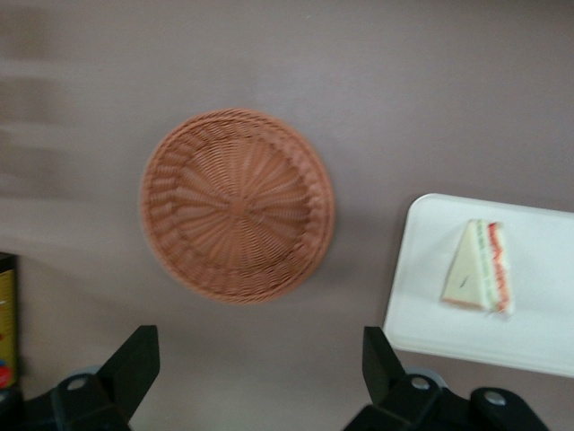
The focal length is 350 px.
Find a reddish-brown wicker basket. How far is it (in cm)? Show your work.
Position in the image: (238, 205)
Endpoints: (146, 169), (329, 242)
Size in pixels = sqrt((329 - 146)**2 + (242 - 169)**2) = 197 px
Actual size ~ 29.0 cm
Distance from the camera = focal length * actual size / size in pixels = 350 * 29.0 / 197 = 51.5 cm
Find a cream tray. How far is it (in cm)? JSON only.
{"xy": [539, 333], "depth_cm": 56.9}
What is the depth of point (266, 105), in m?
0.53
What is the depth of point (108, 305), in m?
0.63
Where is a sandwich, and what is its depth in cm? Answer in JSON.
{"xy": [480, 268], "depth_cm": 49.1}
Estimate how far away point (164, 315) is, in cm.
62.2
